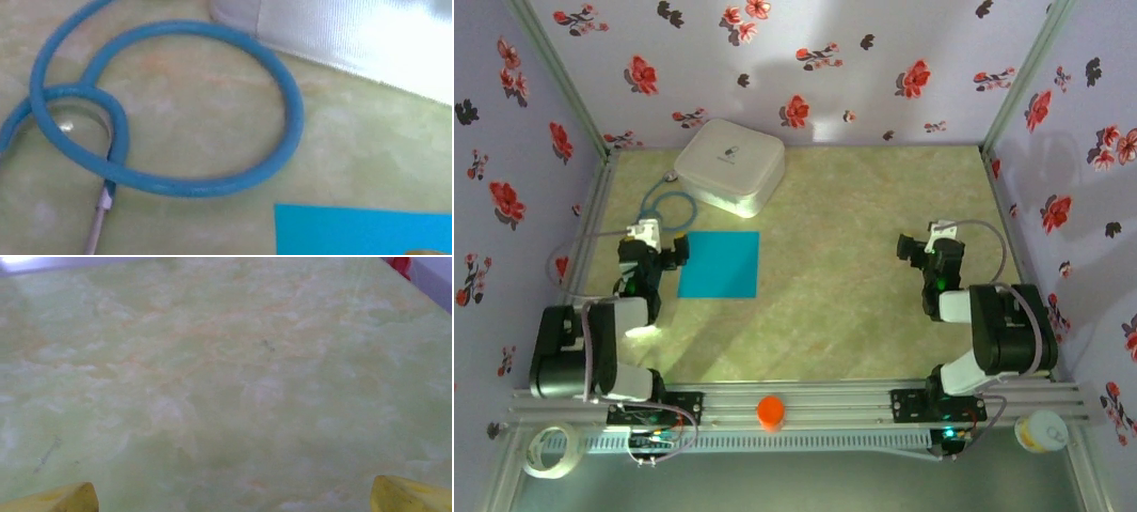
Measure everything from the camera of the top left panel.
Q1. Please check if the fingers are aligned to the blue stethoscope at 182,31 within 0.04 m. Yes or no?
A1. Yes.

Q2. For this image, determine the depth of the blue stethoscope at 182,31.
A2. Close to 0.296 m.

